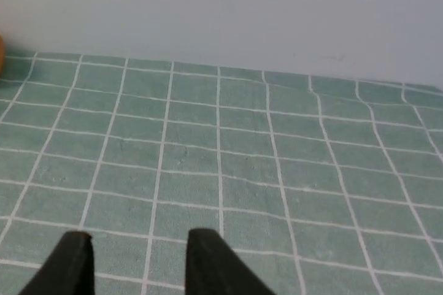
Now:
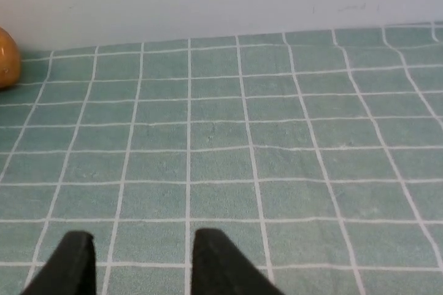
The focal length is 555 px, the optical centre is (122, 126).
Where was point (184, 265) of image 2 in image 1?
[142, 280]
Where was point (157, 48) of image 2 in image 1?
[140, 66]
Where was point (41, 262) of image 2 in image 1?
[2, 259]
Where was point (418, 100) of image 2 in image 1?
[382, 155]
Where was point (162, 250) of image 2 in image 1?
[122, 263]
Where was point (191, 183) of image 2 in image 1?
[157, 201]
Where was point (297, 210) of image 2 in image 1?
[256, 243]
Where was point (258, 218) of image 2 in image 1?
hidden
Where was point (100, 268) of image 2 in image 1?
hidden
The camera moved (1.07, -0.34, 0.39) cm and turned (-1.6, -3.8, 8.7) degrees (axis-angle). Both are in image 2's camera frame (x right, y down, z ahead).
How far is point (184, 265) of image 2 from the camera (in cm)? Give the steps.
Match in image 1: (142, 280)
Lens distortion: small
Corrected for the turn = (142, 280) rotated by (1.6, 3.8, -8.7) degrees = (201, 257)
Parallax in x = 201 − 184 = 17 px
Pixels from centre = 201 − 122 = 79 px
Depth = (focal length × move right − pixels from centre × move ahead) ÷ parallax = (555 × 1.07 − 79 × 0.39) ÷ 17 = (593.85 − 30.81) ÷ 17 = 563.04 ÷ 17 = 33.1 cm
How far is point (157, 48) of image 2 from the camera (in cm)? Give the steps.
Match in image 1: (140, 66)
Lens distortion: small
Corrected for the turn = (140, 66) rotated by (1.6, 3.8, -8.7) degrees = (166, 45)
Parallax in x = 166 − 157 = 9 px, too small to triangulate
Depth ≈ 58.2 cm
